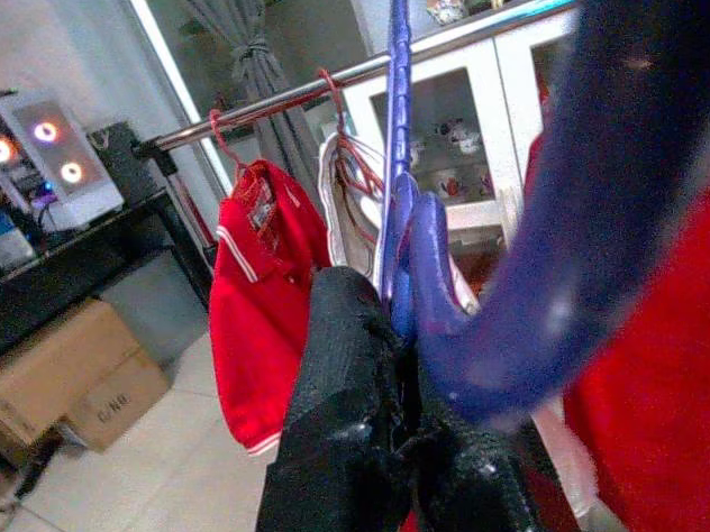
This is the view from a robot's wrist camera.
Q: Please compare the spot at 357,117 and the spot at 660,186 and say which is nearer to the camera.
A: the spot at 660,186
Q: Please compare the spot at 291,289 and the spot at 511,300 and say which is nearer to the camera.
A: the spot at 511,300
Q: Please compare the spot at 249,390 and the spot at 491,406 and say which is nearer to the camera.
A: the spot at 491,406
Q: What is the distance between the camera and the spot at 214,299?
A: roughly 47.0 centimeters
